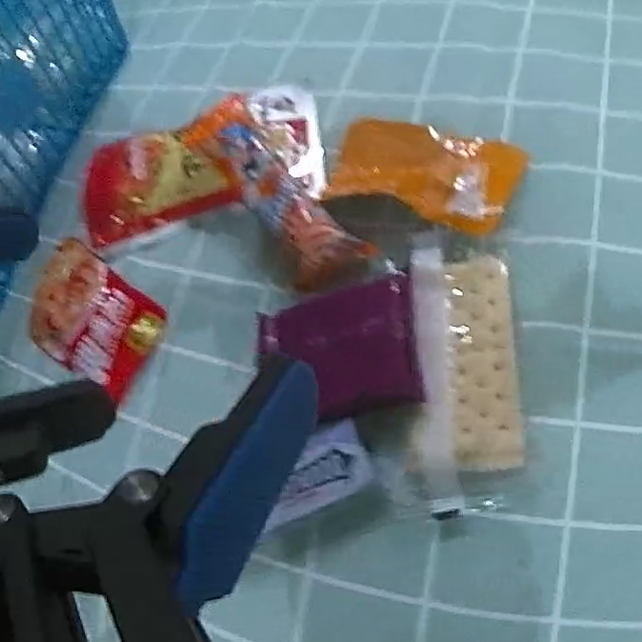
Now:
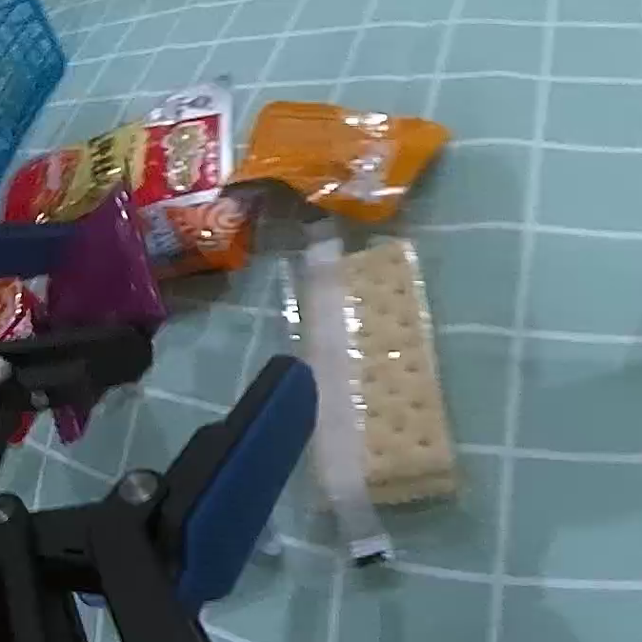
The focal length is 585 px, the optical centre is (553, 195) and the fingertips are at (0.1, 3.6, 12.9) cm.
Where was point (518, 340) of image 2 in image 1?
[586, 336]
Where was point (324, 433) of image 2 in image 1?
[423, 410]
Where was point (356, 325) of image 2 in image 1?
[452, 326]
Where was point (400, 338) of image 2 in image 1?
[490, 341]
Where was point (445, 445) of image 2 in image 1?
[519, 431]
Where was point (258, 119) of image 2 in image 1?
[349, 131]
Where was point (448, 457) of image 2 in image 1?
[520, 440]
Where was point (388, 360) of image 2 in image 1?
[478, 358]
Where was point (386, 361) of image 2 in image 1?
[476, 358]
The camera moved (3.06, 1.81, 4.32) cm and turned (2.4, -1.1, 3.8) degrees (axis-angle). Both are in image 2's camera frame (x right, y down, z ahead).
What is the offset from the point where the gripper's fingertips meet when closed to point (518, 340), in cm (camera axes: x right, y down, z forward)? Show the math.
Match in image 1: (586, 336)
Lens distortion: small
With the camera's turn undone = (586, 336) rotated by (-2.4, 1.1, -3.8) degrees = (608, 359)
Disparity in x = 608 - 518 = 90 px
Pixels from centre = 608 - 553 = 55 px
Depth = (focal length * move right - pixels from centre * move ahead) / disparity = (585 * 3.06 - 55 * 4.32) / 90 = (1790.1 - 237.6) / 90 = 1552.5 / 90 = 17.2 cm
Right of the camera = (x - centre x) * depth / focal length = (518 - 553) * 17.2 / 585 = -1.0 cm
Down from the camera = (y - centre y) * depth / focal length = (340 - 195) * 17.2 / 585 = 4.3 cm
Offset = (right, down, depth) - fingertips = (-1.0, 4.3, 17.2) - (0.1, 3.6, 12.9) = (-1.1, 0.7, 4.3) cm
Between the fingers? no
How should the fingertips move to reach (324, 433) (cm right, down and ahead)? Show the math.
Match in image 1: (423, 410)
Lens distortion: too large to triangulate
Depth ≈ 14.4 cm
Right of the camera ≈ -6.4 cm
Down from the camera ≈ 6.6 cm
Offset = (right, down, depth) - fingertips = (-6.4, 6.6, 14.4) - (0.1, 3.6, 12.9) = (-6.5, 3.0, 1.5) cm
Between the fingers? no
